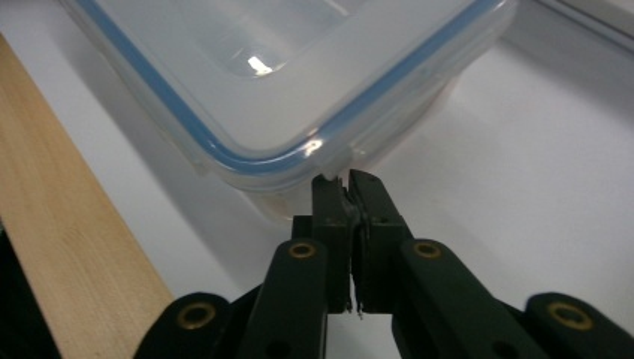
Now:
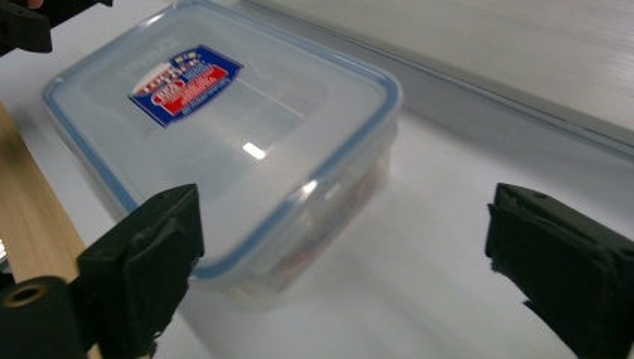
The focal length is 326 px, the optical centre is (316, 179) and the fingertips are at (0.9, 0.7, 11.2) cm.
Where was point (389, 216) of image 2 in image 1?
[445, 140]
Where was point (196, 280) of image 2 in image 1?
[238, 175]
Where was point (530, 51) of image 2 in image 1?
out of view
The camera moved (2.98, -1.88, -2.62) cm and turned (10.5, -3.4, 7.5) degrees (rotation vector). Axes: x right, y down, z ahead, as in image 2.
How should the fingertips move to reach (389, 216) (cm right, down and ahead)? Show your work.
In image 1: (445, 140)
Lens distortion: small
With the camera's turn undone = (445, 140) rotated by (-10.5, 3.4, -7.5) degrees = (464, 182)
Parallax in x = 464 − 389 = 75 px
Pixels from centre = 464 − 316 = 148 px
Depth = (focal length × move right − pixels from centre × move ahead) ÷ parallax = (326 × 2.98 − 148 × (-2.62)) ÷ 75 = (971.48 − (-387.76)) ÷ 75 = 1359.24 ÷ 75 = 18.1 cm
Right of the camera = (x − centre x) × depth ÷ focal length = (389 − 316) × 18.1 ÷ 326 = 4.1 cm
Down from the camera = (y − centre y) × depth ÷ focal length = (216 − 179) × 18.1 ÷ 326 = 2.1 cm
From the fingertips = (right, down, depth) − fingertips = (4.1, 2.1, 18.1) − (0.9, 0.7, 11.2) = (3.2, 1.4, 6.9) cm
Between the fingers? no
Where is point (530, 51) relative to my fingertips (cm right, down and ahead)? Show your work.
In image 1: out of view, so can't triangulate
Estimated depth ≈ 21.3 cm
Right of the camera = (x − centre x) × depth ÷ focal length = (530 − 316) × 21.3 ÷ 326 = 14.0 cm
Down from the camera = (y − centre y) × depth ÷ focal length = (51 − 179) × 21.3 ÷ 326 = -8.4 cm
From the fingertips = (right, down, depth) − fingertips = (14.0, -8.4, 21.3) − (0.9, 0.7, 11.2) = (13.1, -9.1, 10.1) cm
Between the fingers? no
